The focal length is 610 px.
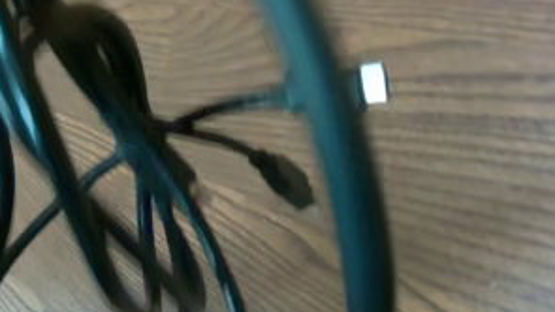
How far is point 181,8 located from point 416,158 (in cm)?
27.3

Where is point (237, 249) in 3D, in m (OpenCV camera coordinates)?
(-0.025, 0.058, 0.379)

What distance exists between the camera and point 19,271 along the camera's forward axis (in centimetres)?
56.2

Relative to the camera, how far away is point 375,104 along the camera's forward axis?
0.344m

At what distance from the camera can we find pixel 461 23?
32.9 centimetres

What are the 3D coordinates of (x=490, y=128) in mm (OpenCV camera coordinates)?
(97, -12, 299)

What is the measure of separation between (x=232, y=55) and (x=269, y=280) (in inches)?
6.83

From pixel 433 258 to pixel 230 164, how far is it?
0.161 meters

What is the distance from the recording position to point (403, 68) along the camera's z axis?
1.125 feet

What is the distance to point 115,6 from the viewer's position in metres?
0.593

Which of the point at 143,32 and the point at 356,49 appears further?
the point at 143,32

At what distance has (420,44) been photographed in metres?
0.341

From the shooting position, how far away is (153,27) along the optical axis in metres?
0.532

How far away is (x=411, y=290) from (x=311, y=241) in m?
0.068

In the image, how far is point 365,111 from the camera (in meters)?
0.348

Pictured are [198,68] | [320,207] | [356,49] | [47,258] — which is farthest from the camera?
[47,258]

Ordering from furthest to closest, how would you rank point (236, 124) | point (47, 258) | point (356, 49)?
point (47, 258)
point (236, 124)
point (356, 49)

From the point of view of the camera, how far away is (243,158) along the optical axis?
1.322 ft

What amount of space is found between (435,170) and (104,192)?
29.3 cm

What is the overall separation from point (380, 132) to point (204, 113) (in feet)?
0.485

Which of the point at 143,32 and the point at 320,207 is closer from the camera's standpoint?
the point at 320,207

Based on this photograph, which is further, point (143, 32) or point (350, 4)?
point (143, 32)

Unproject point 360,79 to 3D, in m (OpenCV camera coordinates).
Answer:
(0.045, -0.042, 0.358)
